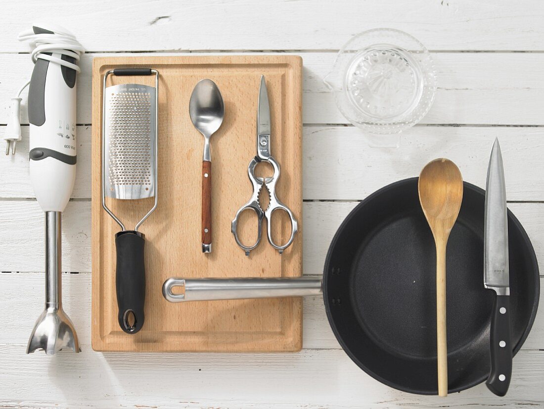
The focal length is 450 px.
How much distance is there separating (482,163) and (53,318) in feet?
2.20

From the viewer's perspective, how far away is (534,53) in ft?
2.24

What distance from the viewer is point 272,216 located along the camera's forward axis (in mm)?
654

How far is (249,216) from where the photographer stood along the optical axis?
2.16 ft

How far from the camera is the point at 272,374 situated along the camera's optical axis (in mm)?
689

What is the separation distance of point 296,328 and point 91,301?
0.32m

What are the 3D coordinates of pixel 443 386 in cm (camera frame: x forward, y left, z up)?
(59, -22, -24)

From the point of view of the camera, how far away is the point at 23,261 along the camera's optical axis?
700 millimetres

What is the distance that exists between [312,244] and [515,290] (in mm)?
293

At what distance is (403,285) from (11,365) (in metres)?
0.61

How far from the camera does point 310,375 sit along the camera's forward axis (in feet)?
2.26

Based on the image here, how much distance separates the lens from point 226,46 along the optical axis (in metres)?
0.69

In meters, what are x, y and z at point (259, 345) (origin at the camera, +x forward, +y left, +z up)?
(0.66, 0.02, -0.21)

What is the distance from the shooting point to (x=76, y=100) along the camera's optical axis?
27.0 inches

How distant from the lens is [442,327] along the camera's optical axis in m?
0.59

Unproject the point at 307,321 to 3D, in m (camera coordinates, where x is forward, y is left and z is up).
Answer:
(0.68, -0.05, -0.18)

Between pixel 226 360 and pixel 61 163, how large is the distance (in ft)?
1.24

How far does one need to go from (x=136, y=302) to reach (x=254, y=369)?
21 centimetres
